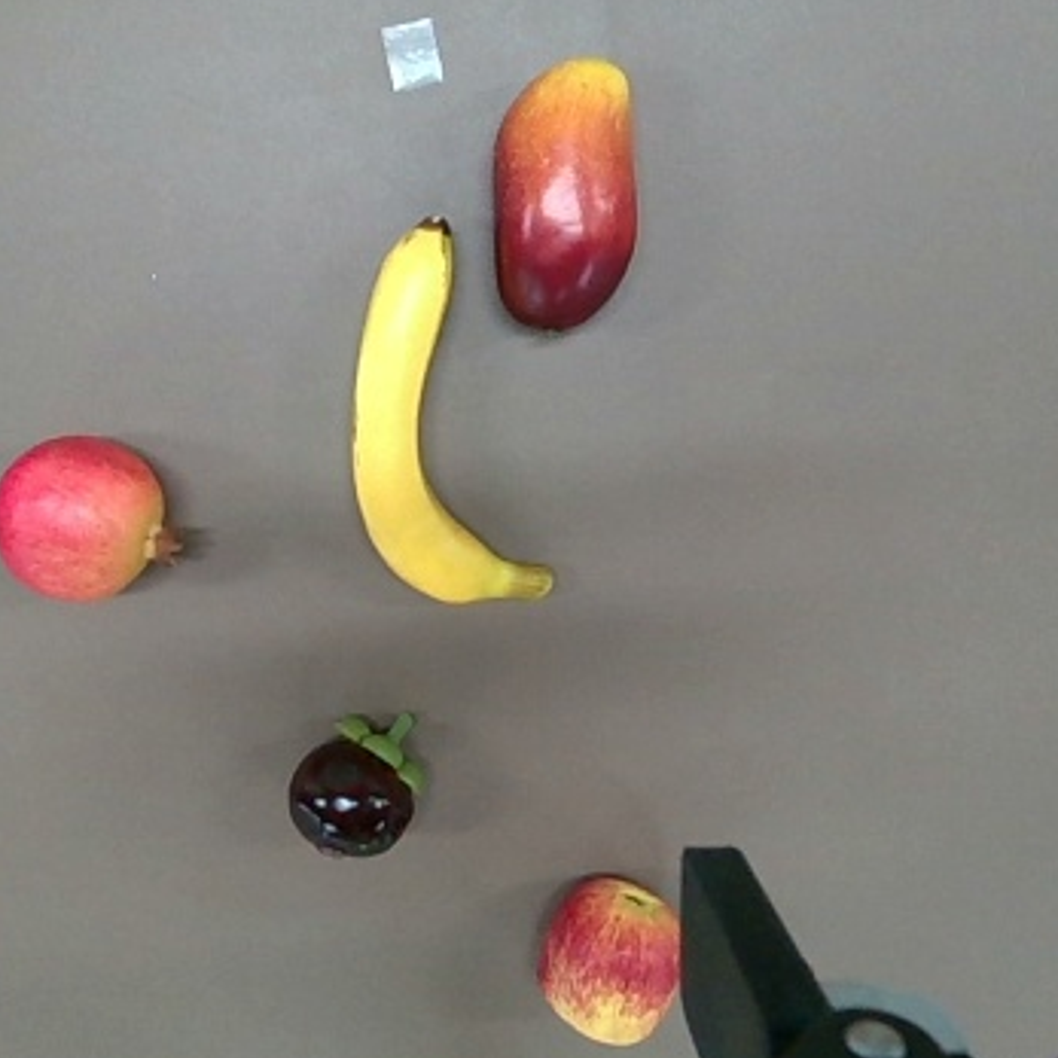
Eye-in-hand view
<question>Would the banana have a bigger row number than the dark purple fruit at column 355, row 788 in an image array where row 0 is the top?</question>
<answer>no</answer>
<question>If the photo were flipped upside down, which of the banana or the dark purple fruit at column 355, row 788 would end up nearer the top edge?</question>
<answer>the dark purple fruit</answer>
